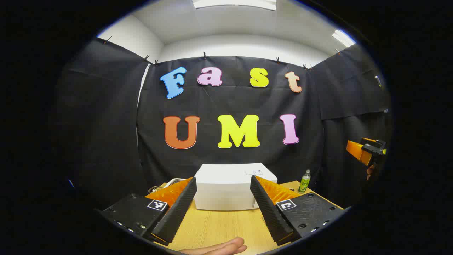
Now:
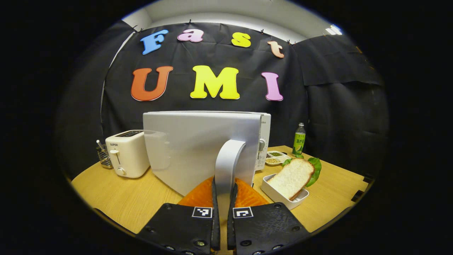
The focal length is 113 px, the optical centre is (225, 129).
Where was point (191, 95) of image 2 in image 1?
[219, 146]
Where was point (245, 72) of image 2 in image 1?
[264, 118]
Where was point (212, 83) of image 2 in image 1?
[236, 133]
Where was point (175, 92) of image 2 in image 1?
[204, 142]
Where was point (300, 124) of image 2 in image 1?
[307, 170]
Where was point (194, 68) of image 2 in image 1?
[218, 118]
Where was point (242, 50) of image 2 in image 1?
[260, 91]
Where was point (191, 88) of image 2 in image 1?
[218, 139]
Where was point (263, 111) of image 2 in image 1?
[281, 153]
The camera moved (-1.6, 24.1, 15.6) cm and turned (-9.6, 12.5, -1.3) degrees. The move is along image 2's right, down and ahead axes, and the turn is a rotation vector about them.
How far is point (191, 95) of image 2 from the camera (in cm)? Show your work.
In image 1: (219, 146)
Lens distortion: too large to triangulate
Estimated depth ≈ 68.9 cm
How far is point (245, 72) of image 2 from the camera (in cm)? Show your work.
In image 1: (264, 118)
Lens distortion: too large to triangulate
Estimated depth ≈ 74.5 cm
